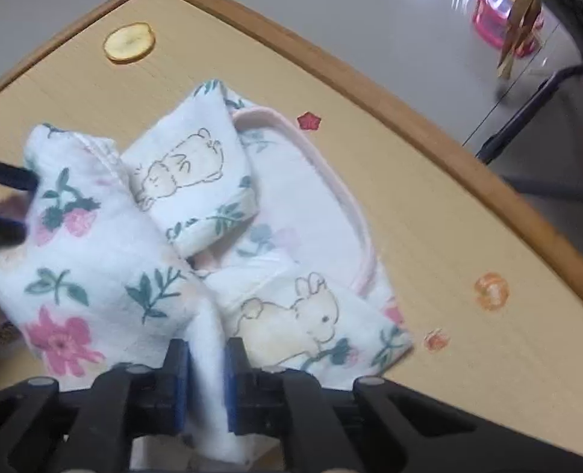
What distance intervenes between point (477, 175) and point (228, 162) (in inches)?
5.28

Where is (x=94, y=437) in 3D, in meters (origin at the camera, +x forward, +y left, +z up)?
(0.062, 0.031, -0.033)

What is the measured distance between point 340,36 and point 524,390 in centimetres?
91.7

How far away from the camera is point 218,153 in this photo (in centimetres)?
21.5

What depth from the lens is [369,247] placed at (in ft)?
0.680

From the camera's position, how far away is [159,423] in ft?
0.291

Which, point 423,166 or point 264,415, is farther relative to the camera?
point 423,166

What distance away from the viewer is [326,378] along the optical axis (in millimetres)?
180

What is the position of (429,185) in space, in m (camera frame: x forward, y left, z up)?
(0.234, -0.075, 0.027)

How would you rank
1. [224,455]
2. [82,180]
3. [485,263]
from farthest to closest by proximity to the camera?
[485,263]
[82,180]
[224,455]

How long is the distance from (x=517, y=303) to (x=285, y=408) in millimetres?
164

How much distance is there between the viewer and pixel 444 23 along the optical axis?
966 mm

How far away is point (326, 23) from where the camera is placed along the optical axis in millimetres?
964

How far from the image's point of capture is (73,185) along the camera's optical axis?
16.4 cm

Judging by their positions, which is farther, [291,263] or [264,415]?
[291,263]

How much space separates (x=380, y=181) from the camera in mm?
235

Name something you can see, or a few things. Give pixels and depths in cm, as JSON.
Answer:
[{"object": "garment", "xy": [108, 274], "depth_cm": 14.2}, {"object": "table", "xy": [517, 352], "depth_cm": 19.6}, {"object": "yellow round sticker", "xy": [129, 44], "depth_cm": 28.4}]

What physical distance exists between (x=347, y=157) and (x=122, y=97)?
14.9 centimetres
